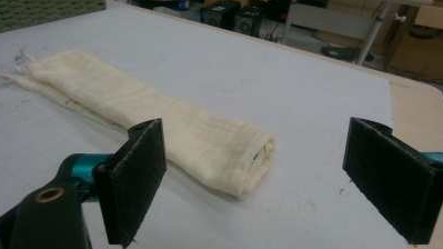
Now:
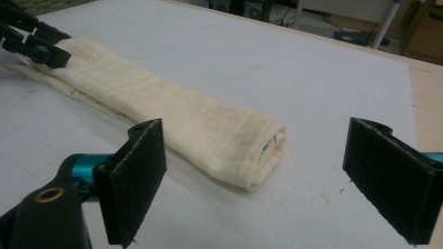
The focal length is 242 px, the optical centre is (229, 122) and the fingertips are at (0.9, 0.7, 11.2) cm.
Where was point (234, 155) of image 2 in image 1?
[226, 164]
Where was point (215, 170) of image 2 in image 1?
[208, 179]
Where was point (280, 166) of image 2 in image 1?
[269, 175]
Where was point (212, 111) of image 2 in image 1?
[205, 122]
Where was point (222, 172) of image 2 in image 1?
[214, 181]
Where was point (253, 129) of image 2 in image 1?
[244, 139]
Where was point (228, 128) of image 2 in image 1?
[220, 138]
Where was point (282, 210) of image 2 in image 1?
[271, 217]
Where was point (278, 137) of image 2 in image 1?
[267, 147]
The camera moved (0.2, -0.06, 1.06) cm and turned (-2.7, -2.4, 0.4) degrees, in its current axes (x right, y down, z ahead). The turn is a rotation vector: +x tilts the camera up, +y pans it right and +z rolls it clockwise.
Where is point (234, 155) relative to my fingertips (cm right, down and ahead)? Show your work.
In image 1: (226, 164)
Lens distortion: small
With the camera's turn undone = (226, 164) rotated by (2.7, 2.4, -0.4) degrees = (236, 152)
Disparity in y = 152 − 155 = -3 px, too small to triangulate
Estimated depth ≈ 18.7 cm
Right of the camera = (x − centre x) × depth / focal length = (234 − 229) × 18.7 / 242 = 0.4 cm
Down from the camera = (y − centre y) × depth / focal length = (155 − 122) × 18.7 / 242 = 2.6 cm
From the fingertips = (right, down, depth) − fingertips = (0.4, 2.6, 18.7) − (0.9, 0.7, 11.2) = (-0.5, 1.9, 7.5) cm
Between the fingers? no
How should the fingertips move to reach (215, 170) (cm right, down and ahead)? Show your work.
In image 1: (208, 179)
Lens distortion: small
With the camera's turn undone = (208, 179) rotated by (2.7, 2.4, -0.4) degrees = (219, 167)
Disparity in x = 219 − 215 = 4 px, too small to triangulate
Estimated depth ≈ 17.7 cm
Right of the camera = (x − centre x) × depth / focal length = (215 − 229) × 17.7 / 242 = -1.0 cm
Down from the camera = (y − centre y) × depth / focal length = (170 − 122) × 17.7 / 242 = 3.5 cm
From the fingertips = (right, down, depth) − fingertips = (-1.0, 3.5, 17.7) − (0.9, 0.7, 11.2) = (-1.9, 2.8, 6.5) cm
Between the fingers? no
